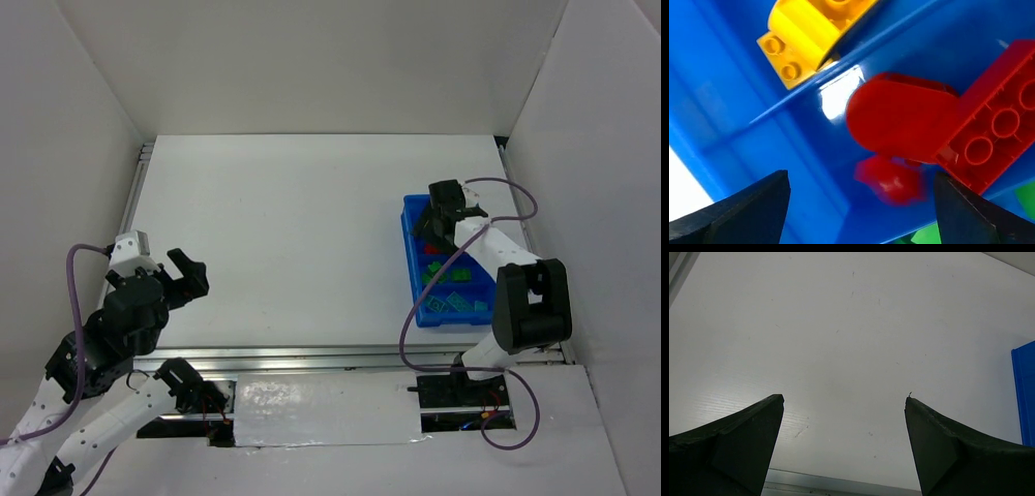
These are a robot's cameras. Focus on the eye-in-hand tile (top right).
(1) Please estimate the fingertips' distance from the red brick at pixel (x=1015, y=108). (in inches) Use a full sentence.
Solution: The straight-line distance between the gripper tips and the red brick at pixel (x=1015, y=108) is 3.0 in.
